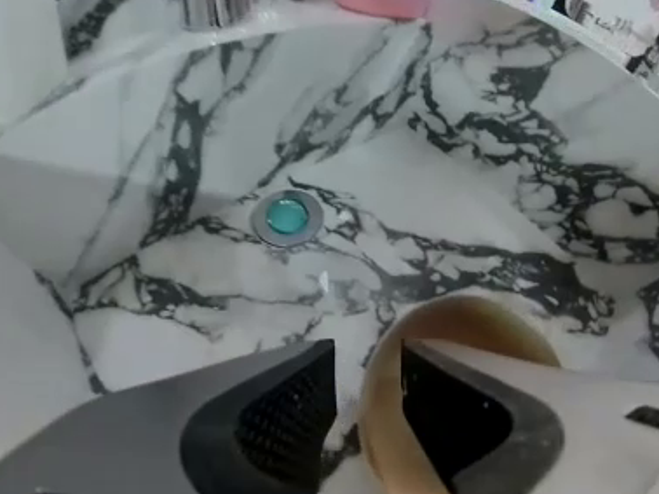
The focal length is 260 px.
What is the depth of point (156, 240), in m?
0.180
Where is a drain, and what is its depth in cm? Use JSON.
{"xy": [290, 217], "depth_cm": 21.8}
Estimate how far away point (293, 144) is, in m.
0.222
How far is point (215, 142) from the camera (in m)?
0.167
